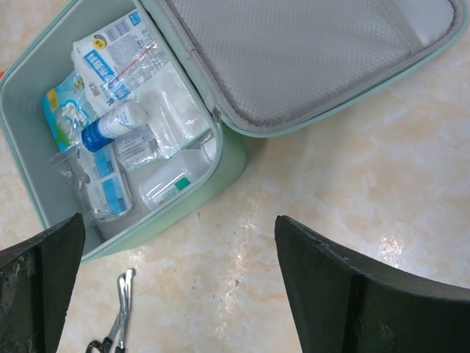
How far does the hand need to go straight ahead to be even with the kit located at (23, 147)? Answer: 8in
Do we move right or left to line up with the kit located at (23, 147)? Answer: Left
